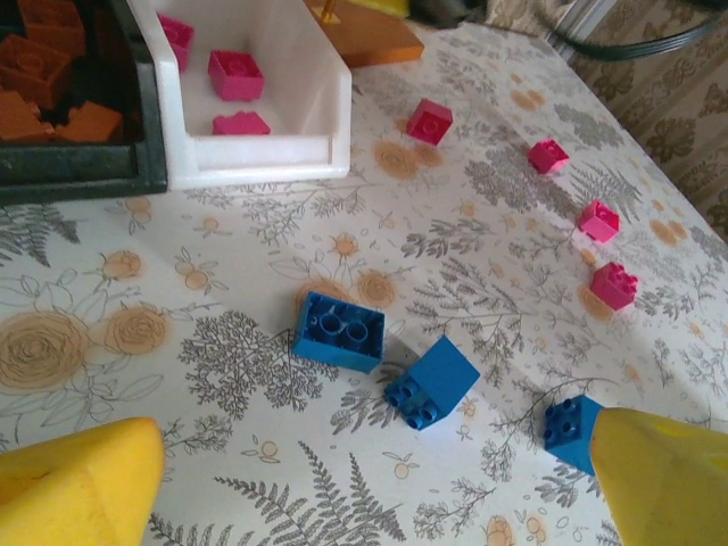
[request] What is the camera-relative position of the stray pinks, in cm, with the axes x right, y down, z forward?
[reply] (23.0, -5.3, 43.7)
